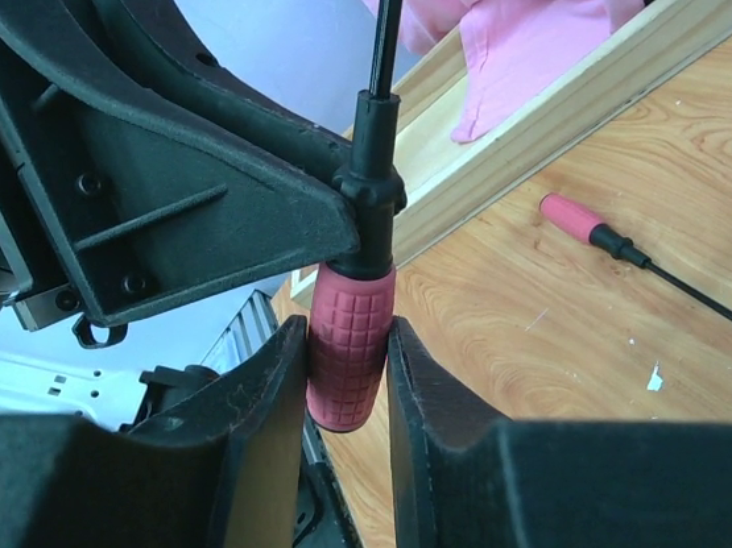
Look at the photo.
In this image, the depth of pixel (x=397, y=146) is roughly 25.2 inches.
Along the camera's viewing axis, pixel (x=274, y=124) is 5.3 inches out.
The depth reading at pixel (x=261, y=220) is 4.6 inches.
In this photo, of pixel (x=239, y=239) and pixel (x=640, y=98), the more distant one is pixel (x=640, y=98).
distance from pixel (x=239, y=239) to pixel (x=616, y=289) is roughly 11.0 inches
